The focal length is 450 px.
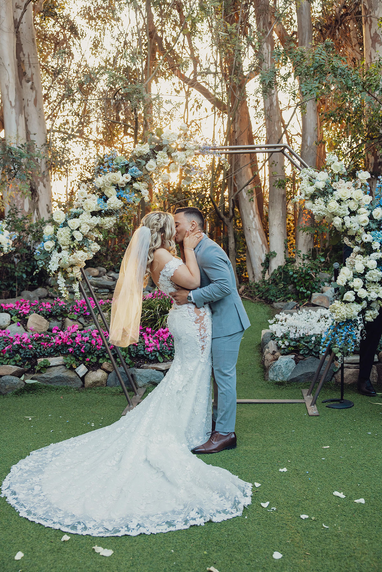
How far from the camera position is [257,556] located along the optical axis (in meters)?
2.16

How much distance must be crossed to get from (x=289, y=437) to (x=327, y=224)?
3.45 m

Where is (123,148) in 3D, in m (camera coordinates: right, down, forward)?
(-1.68, -3.44, 11.23)

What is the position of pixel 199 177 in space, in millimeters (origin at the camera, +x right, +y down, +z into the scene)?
(78, -1045, 4328)

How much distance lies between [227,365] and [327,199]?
5.29 ft

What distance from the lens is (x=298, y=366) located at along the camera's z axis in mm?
5180

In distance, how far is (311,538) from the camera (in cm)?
229

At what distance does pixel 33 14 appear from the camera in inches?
430

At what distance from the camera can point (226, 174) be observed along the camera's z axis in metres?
10.4

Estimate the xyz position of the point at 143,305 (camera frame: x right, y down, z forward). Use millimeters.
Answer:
(-699, 282, 6648)

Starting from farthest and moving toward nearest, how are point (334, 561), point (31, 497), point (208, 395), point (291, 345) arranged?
1. point (291, 345)
2. point (208, 395)
3. point (31, 497)
4. point (334, 561)

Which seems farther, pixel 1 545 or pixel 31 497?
pixel 31 497

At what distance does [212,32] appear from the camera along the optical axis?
30.8ft

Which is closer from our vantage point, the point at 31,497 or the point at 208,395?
the point at 31,497

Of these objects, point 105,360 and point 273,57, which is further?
point 273,57

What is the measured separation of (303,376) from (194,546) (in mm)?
3178

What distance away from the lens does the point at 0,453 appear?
3479 millimetres

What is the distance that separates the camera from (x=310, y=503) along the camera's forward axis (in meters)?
2.63

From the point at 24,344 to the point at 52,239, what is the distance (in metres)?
2.04

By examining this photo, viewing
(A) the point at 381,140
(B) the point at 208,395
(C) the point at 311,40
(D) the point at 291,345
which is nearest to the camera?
(B) the point at 208,395

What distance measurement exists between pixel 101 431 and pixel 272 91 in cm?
872

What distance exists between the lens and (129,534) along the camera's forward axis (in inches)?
92.6

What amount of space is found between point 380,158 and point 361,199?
16.5ft
